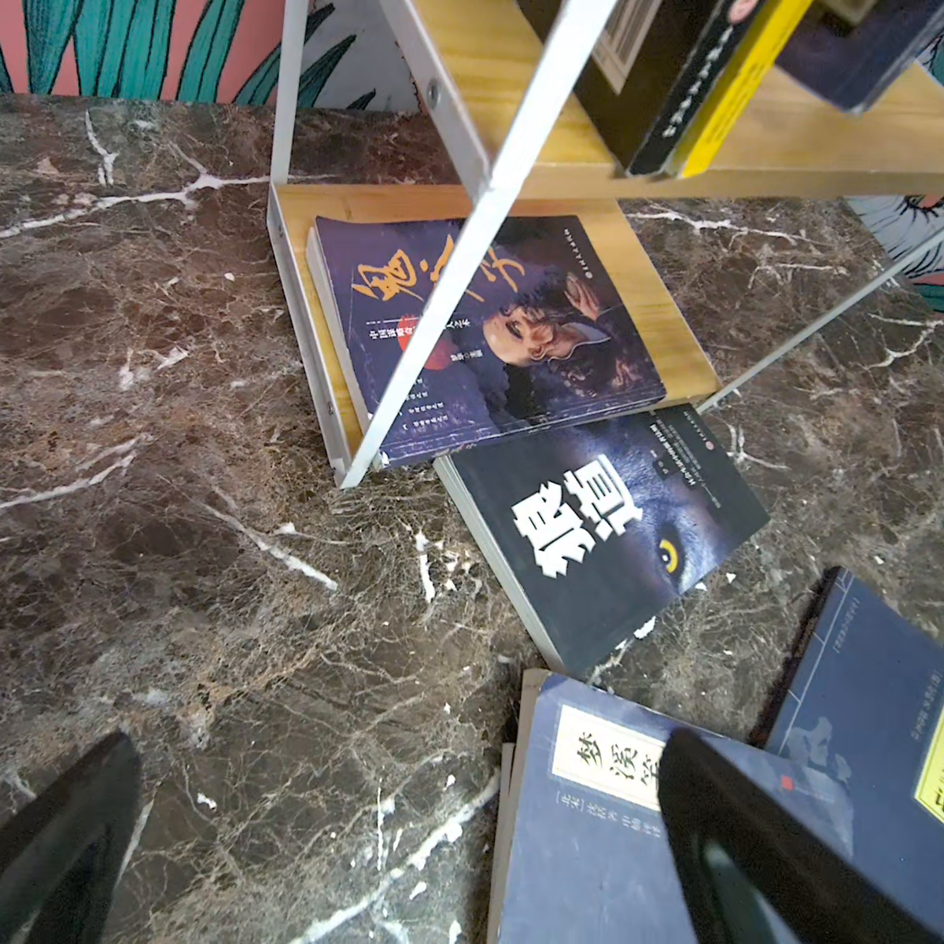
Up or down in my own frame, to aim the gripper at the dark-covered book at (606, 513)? Down
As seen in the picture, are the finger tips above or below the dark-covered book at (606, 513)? Below
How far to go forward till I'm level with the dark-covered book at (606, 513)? About 23.1 centimetres
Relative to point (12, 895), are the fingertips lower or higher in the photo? Higher
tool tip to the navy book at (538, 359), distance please About 28.2 centimetres
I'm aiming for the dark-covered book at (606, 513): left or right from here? Right
